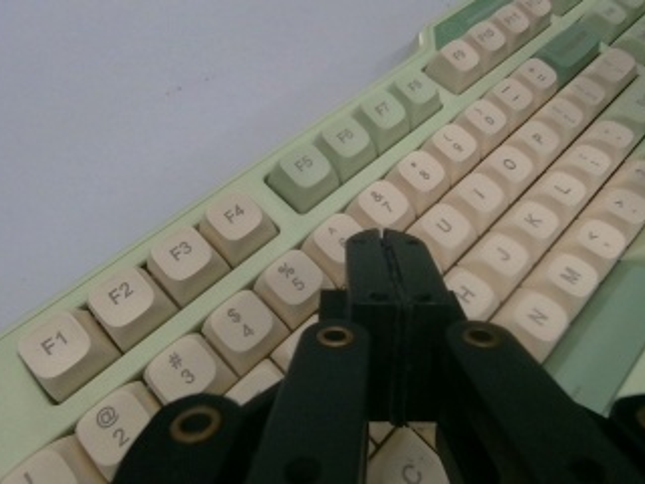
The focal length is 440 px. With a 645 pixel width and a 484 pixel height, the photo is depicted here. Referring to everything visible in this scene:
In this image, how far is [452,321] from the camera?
2.84 inches

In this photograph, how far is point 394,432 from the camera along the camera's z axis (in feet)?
0.337

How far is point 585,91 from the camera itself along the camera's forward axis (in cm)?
17.2

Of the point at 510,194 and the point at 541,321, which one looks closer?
the point at 541,321

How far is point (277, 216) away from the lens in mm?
141

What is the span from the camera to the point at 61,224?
0.572 ft

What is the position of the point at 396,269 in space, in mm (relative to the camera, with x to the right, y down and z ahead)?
(14, 5, 84)

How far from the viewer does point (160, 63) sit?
0.228 m

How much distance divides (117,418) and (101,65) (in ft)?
0.632

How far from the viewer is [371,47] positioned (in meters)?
0.236

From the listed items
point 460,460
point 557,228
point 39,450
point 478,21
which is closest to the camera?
point 460,460

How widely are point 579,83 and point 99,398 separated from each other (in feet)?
0.660

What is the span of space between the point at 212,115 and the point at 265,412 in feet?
0.560

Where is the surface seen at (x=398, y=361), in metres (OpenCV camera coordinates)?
(0.013, 0.020, 0.074)

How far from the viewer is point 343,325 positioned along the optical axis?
0.070m

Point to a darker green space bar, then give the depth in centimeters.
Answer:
[613, 323], 12.3 centimeters

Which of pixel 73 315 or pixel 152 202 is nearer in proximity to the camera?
pixel 73 315

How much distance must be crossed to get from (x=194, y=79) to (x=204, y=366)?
16.1 centimetres
